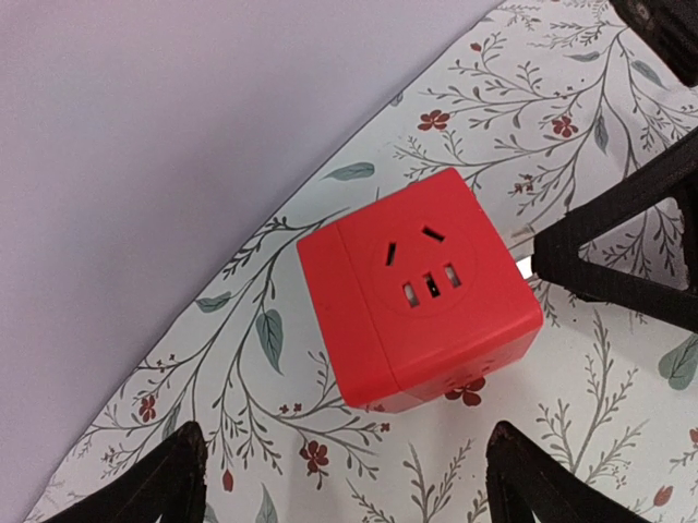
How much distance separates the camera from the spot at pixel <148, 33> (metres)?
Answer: 0.12 metres
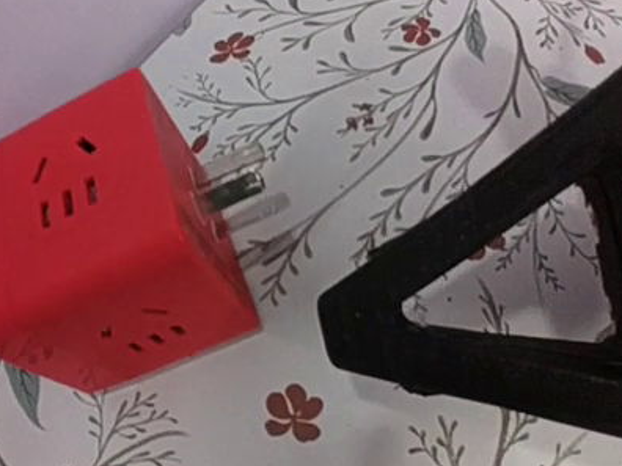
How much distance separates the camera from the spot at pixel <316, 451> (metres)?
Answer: 0.13 metres
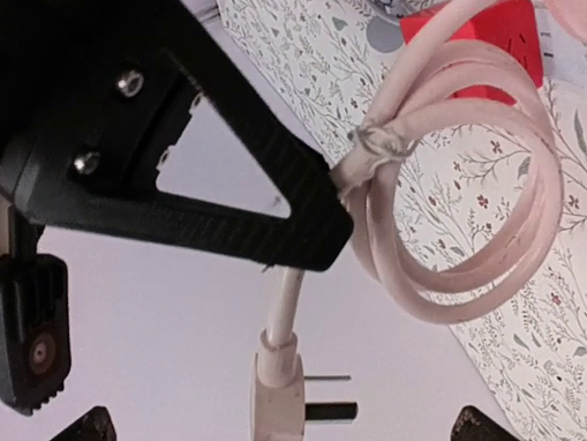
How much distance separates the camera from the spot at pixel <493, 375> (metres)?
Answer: 0.57 metres
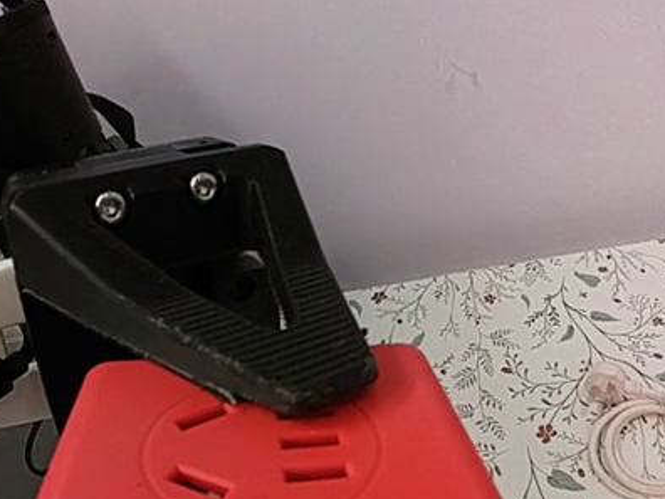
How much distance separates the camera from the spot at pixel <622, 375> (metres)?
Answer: 0.44 metres
